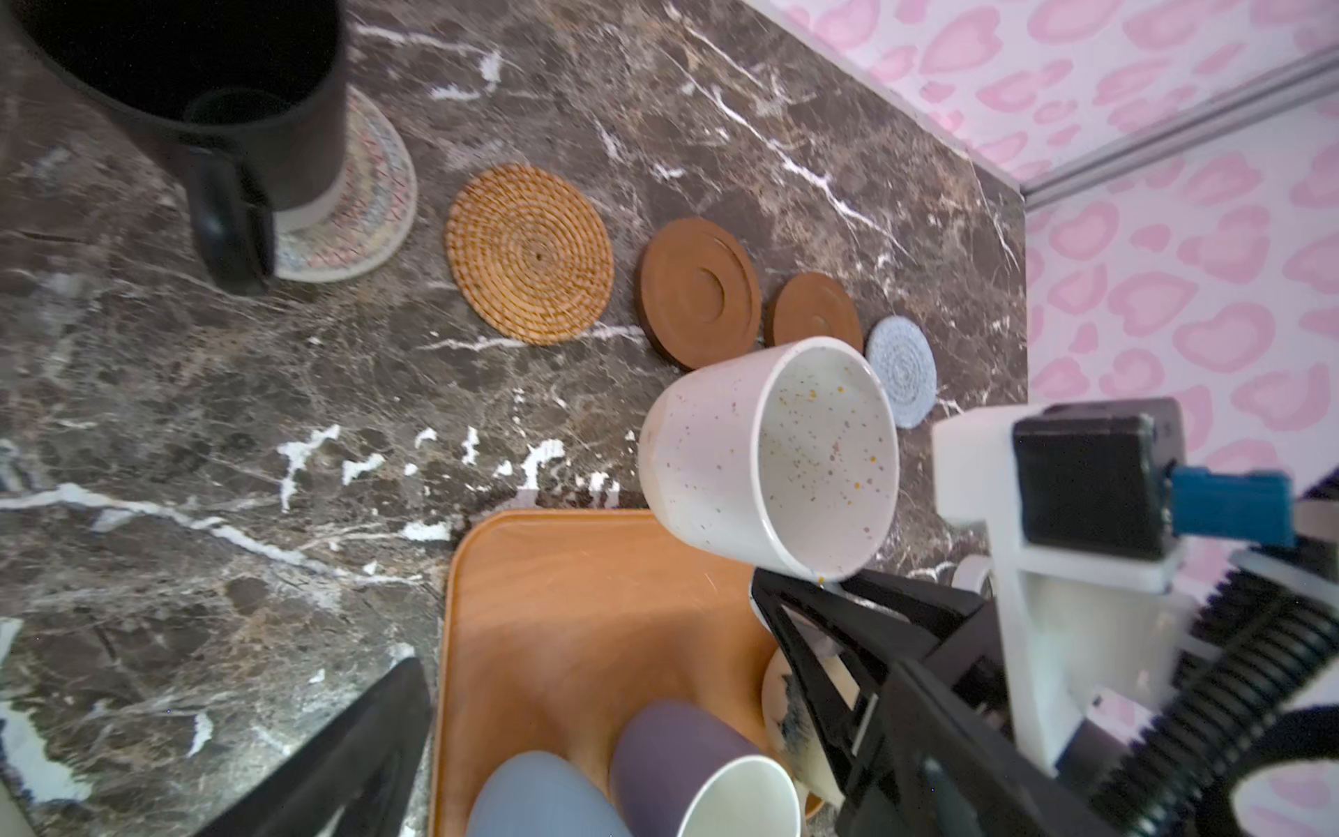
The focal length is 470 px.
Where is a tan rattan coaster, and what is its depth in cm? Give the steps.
Location: (527, 239)
Endpoints: (465, 295), (596, 211)
Apparent span = sqrt((596 - 465)^2 + (295 - 211)^2) = 156 px
Real span: about 10.4 cm
Depth = focal length * real span / apparent span = 470 * 10.4 / 156 = 31.3 cm
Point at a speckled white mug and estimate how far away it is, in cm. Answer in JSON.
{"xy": [802, 446], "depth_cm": 24.6}
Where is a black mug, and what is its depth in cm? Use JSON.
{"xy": [220, 79], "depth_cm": 21.9}
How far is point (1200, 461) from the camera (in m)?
0.52
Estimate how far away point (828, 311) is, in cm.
41.8
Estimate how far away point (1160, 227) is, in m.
0.56
